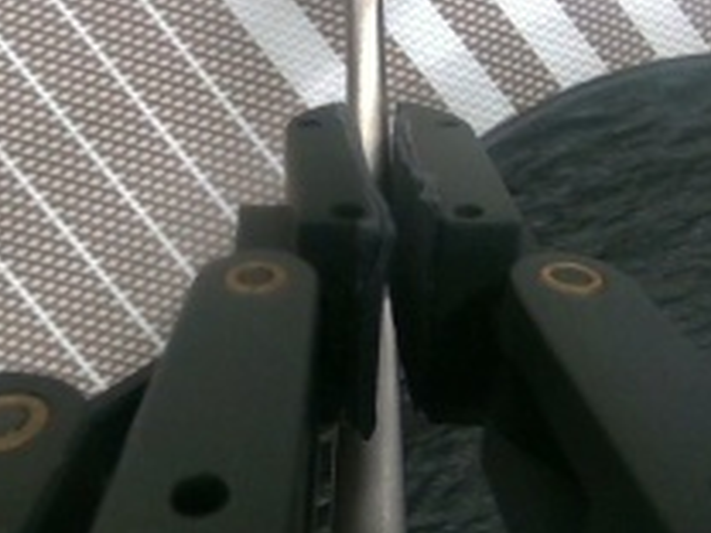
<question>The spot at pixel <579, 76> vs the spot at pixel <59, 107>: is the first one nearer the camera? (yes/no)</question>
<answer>no</answer>
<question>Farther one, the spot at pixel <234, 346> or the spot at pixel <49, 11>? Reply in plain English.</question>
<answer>The spot at pixel <49, 11> is the more distant one.</answer>
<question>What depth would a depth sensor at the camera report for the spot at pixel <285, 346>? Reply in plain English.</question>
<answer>The depth is 0.07 m.</answer>
